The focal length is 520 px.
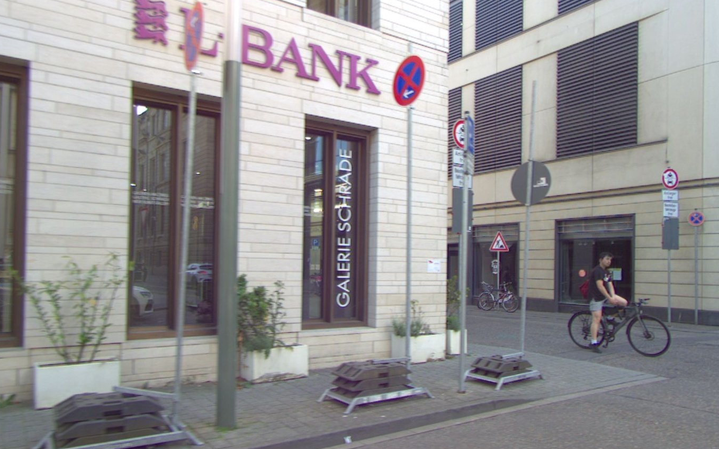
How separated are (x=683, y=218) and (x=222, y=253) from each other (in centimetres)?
1664

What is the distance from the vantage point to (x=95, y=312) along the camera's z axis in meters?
5.69

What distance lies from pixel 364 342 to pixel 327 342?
2.22 ft

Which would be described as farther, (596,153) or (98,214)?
(596,153)

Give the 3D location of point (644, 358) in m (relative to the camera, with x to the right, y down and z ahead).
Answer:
(4.61, 2.11, 8.76)

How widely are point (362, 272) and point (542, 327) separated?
6.50m

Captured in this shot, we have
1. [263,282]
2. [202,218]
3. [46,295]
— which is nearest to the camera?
[46,295]

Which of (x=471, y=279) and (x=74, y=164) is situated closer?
(x=74, y=164)

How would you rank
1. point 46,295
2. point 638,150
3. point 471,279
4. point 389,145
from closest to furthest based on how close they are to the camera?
1. point 46,295
2. point 389,145
3. point 638,150
4. point 471,279

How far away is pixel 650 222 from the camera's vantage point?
1801 cm

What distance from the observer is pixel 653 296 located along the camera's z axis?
17.7m

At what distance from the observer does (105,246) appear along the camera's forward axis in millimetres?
5864

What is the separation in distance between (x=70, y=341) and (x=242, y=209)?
2.59m

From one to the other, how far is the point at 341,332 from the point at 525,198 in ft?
10.7

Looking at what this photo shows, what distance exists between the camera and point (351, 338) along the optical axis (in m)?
7.82

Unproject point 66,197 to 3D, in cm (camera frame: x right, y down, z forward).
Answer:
(-329, -29, 564)

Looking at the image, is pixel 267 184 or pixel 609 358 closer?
pixel 267 184

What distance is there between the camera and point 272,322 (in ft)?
22.8

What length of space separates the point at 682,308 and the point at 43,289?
17.5 metres

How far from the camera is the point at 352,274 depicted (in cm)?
842

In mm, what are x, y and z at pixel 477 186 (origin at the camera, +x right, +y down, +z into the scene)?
(5229, -1619, 23990)

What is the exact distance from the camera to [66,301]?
5.59 metres

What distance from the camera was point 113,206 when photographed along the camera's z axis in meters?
5.94
